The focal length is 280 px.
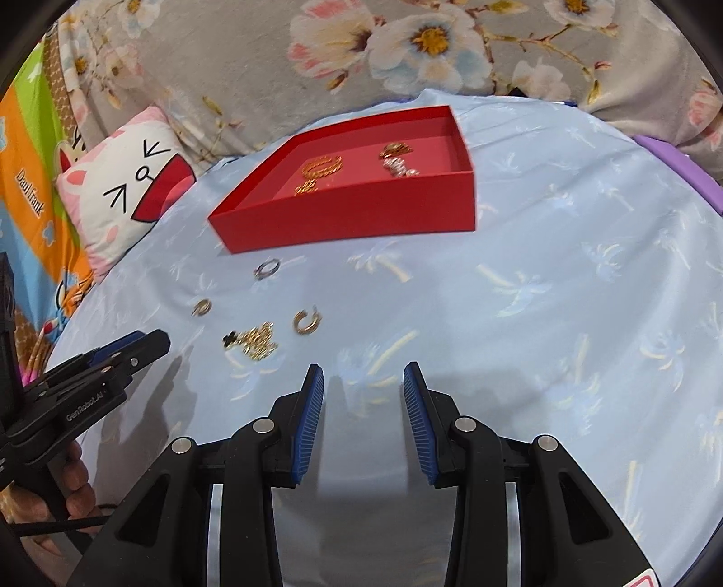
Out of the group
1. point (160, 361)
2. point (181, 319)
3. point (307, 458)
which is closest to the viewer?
point (307, 458)

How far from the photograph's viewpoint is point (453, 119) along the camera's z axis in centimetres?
26.4

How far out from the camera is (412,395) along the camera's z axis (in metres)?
0.104

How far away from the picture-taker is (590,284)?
0.136 metres

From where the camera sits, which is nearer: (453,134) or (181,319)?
(181,319)

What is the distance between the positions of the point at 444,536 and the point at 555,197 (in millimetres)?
264

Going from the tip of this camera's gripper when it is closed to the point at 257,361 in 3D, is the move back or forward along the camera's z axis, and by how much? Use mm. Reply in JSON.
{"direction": "forward", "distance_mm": 38}

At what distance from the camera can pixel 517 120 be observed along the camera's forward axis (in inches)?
11.68

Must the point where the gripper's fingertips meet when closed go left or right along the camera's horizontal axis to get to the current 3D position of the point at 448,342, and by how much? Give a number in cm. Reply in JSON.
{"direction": "right", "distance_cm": 4.4}

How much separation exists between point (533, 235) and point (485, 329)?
0.096m

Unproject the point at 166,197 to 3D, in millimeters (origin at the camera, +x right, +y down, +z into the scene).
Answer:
(-438, -237, 479)

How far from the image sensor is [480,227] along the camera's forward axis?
197 mm

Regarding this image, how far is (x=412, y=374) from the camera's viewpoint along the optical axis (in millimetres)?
110

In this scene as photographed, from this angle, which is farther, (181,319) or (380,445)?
(181,319)

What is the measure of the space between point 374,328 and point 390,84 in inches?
19.93

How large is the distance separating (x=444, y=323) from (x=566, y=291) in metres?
0.083

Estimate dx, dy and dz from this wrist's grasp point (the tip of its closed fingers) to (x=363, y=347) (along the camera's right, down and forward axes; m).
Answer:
(-0.001, -0.012, 0.026)

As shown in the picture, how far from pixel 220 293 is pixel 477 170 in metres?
0.285

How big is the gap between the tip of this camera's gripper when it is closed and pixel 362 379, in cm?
1.4

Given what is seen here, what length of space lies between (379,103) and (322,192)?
1.372 feet

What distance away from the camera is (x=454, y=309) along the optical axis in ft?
0.511

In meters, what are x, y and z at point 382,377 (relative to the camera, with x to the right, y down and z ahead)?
(0.010, 0.038, 0.140)

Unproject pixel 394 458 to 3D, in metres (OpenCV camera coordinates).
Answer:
(0.014, 0.069, 0.110)

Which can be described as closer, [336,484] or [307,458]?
[307,458]

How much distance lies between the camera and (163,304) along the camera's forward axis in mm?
250

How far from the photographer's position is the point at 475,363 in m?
0.130

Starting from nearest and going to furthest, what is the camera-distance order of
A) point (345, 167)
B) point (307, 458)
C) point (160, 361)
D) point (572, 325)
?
point (307, 458), point (572, 325), point (160, 361), point (345, 167)
